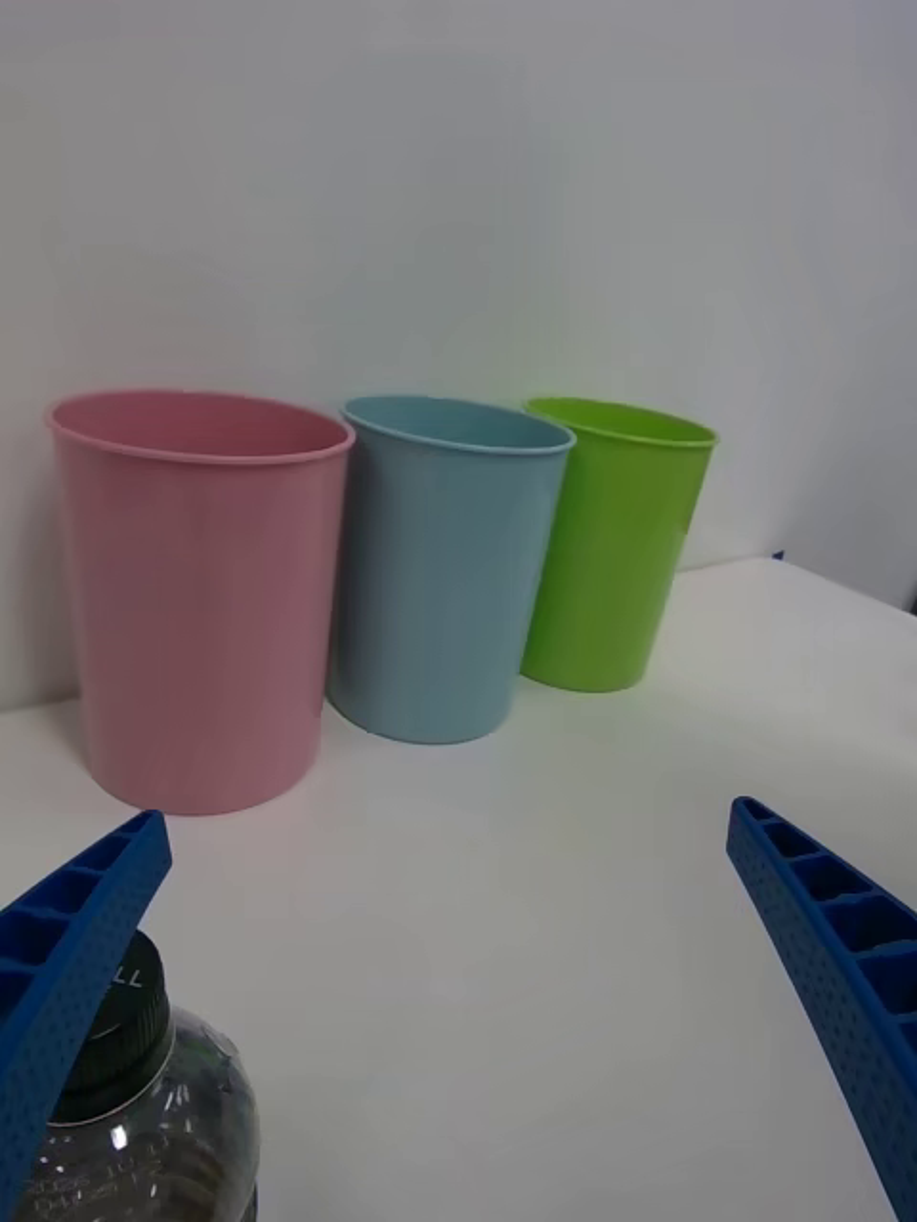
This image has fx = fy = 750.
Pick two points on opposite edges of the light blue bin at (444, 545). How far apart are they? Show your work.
Physical span ≈ 26.3 cm
Edge pixels: (437, 741), (461, 402)
Span in pixels = √((461 - 437)² + (741 - 402)²) = 340 px
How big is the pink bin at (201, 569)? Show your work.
Physical span ≈ 26.3 cm
Edge pixels: (166, 810), (204, 393)
Span in pixels = √((204 - 166)² + (810 - 393)²) = 419 px
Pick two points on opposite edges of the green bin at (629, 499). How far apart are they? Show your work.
Physical span ≈ 26.1 cm
Edge pixels: (616, 689), (622, 406)
Span in pixels = √((622 - 616)² + (689 - 406)²) = 283 px
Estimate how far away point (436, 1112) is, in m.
0.30
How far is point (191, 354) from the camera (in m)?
0.49
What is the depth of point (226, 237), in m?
0.47
